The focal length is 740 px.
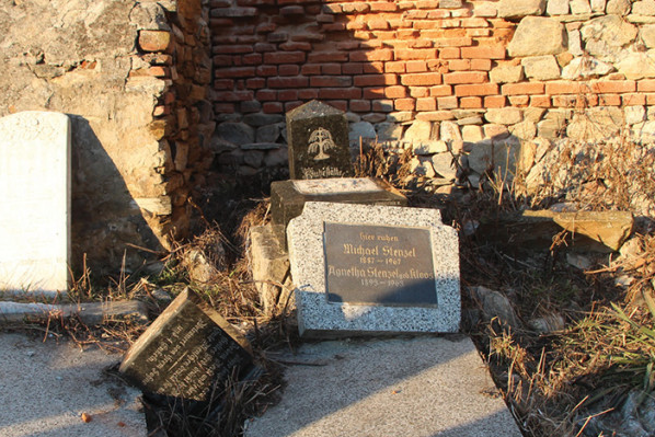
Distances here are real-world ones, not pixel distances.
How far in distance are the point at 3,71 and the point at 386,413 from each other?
2.99 m

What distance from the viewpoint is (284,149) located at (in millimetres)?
5338

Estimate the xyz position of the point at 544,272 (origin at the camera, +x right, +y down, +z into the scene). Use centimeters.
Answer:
(133, 33, 462)

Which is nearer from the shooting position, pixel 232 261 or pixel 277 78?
pixel 232 261

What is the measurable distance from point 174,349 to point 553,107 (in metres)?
3.45

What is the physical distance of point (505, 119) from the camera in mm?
5314

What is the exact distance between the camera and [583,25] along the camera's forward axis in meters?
5.34

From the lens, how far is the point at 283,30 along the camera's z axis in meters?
5.34

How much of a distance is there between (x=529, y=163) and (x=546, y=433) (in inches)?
105

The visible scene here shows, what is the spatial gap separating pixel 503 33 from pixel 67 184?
3187 mm

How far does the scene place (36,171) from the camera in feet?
13.3

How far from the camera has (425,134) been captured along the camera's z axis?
208 inches

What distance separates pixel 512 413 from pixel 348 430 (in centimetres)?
67

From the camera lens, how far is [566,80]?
5336 mm

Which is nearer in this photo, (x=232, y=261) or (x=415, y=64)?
(x=232, y=261)

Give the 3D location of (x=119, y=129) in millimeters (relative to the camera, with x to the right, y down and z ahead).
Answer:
(-1207, -515, 4238)

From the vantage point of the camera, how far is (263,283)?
3.90 m

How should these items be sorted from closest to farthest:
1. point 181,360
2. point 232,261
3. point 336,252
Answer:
1. point 181,360
2. point 336,252
3. point 232,261

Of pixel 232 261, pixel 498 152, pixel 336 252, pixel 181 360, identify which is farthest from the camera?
pixel 498 152

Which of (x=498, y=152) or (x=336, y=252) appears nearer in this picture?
(x=336, y=252)

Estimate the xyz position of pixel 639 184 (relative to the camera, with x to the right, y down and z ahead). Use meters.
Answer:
(2.06, -0.22, 5.06)

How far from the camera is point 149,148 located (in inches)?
167

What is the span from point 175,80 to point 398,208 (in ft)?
5.35
